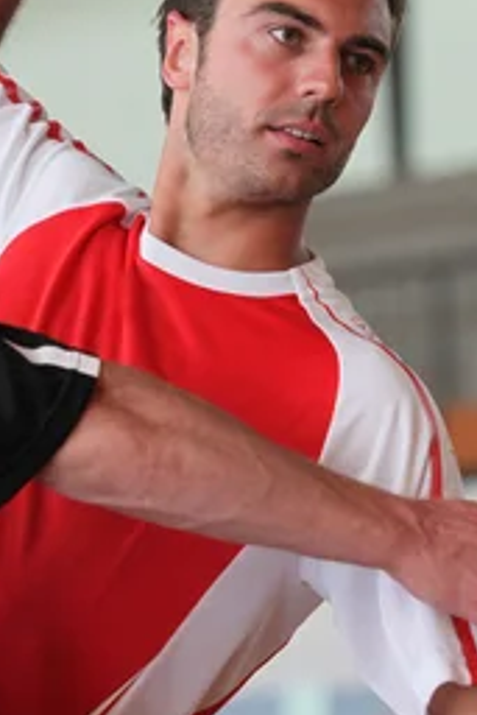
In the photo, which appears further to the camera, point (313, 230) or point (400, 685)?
point (313, 230)

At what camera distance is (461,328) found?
12.4 m

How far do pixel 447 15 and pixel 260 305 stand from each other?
10428 mm

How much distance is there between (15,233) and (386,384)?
0.44 m

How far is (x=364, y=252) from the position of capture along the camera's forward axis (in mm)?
13175

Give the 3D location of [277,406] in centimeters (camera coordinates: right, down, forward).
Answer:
(4, 4, 283)

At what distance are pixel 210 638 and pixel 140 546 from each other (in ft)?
0.38

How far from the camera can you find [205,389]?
9.37ft

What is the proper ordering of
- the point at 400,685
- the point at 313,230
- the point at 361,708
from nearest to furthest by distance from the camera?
1. the point at 400,685
2. the point at 361,708
3. the point at 313,230

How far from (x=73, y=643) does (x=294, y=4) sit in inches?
24.8

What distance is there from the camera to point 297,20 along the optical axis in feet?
9.55

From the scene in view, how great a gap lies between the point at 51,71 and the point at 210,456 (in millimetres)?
12192

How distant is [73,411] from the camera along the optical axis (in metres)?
2.03

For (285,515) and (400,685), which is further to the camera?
(400,685)

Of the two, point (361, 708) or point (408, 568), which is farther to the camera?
point (361, 708)

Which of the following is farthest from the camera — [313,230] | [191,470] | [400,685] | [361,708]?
[313,230]

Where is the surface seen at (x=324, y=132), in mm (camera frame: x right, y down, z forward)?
(80, -208, 2864)

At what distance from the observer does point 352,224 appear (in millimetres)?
13286

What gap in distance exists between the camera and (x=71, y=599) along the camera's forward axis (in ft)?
9.31

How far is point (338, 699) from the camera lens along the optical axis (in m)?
10.7

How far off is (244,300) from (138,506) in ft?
2.90

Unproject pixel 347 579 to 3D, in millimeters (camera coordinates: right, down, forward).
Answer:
(96, 195, 2740)

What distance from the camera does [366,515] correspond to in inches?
84.8
